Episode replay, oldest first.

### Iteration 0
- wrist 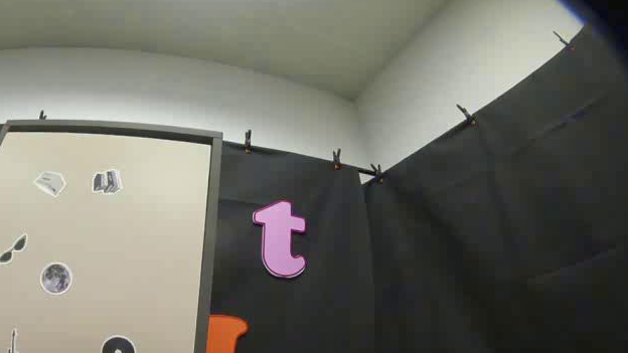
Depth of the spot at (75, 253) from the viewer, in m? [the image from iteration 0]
0.338


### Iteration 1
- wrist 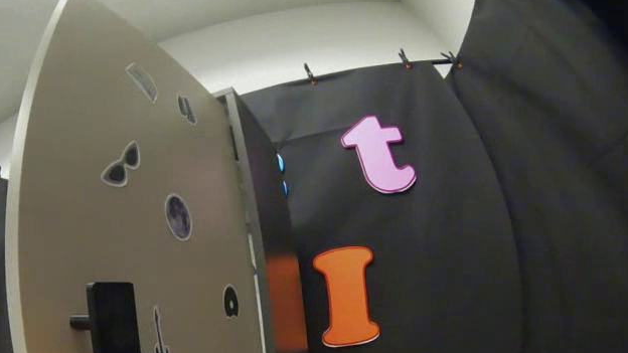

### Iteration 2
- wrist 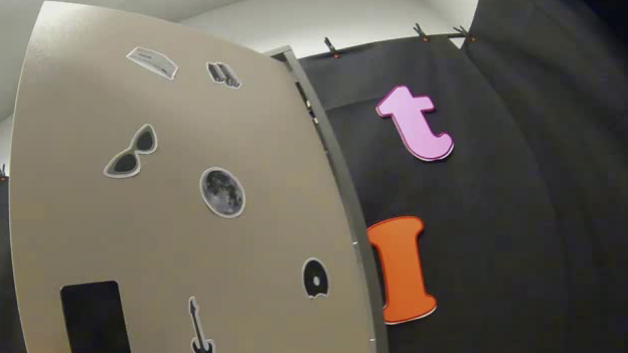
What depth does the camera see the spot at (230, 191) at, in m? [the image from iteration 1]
0.417

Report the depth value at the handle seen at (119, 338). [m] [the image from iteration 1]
0.120

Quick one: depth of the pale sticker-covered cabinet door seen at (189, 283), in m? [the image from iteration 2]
0.182

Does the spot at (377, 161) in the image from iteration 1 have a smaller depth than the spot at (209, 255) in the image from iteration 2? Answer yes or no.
No.

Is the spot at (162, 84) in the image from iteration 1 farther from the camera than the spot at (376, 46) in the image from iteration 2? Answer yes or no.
No.

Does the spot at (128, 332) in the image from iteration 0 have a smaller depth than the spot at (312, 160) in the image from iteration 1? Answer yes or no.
Yes.

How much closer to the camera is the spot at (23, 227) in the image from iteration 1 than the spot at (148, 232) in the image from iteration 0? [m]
0.301

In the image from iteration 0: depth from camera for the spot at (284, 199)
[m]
1.192

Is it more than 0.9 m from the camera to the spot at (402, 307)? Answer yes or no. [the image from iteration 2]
No.

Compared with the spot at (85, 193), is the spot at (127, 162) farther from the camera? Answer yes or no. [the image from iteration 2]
Yes.

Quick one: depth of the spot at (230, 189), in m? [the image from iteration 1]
0.420

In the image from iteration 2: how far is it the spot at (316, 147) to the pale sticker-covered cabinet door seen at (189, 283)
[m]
0.271

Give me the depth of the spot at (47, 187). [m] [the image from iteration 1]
0.126

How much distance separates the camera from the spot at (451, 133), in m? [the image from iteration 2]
0.847

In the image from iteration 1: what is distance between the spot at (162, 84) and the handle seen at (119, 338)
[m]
0.302

